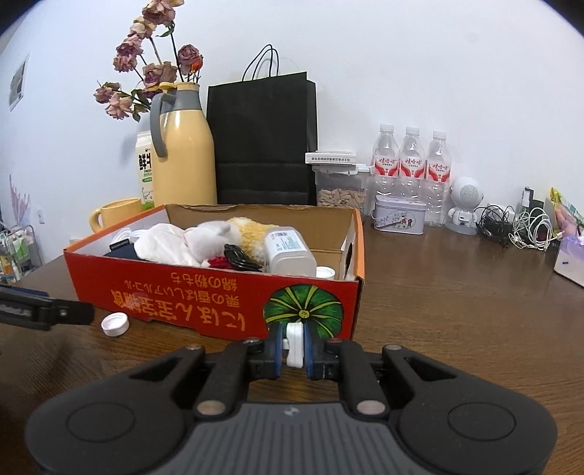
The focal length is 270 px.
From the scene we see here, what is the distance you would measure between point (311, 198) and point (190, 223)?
10.21 inches

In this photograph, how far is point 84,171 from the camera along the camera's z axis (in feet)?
2.821

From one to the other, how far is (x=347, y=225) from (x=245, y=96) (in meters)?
0.393

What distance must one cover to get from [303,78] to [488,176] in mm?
502

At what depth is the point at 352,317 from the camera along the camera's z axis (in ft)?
0.612

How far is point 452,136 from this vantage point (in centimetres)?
52.0

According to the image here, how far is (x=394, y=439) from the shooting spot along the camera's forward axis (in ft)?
0.147

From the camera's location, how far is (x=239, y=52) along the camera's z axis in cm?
55.9

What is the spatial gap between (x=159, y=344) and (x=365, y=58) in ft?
2.292

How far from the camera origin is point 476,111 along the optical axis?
472 mm

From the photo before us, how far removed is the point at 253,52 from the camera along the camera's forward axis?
554 mm

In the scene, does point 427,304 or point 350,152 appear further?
point 350,152

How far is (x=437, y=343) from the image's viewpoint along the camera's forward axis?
21.5cm

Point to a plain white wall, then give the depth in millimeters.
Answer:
(401, 73), 492 millimeters

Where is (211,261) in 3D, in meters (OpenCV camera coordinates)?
(-0.085, -0.002, 0.279)

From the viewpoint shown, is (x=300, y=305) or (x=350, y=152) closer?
(x=300, y=305)

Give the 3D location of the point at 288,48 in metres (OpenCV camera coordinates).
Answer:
(-0.008, -0.547, 0.531)
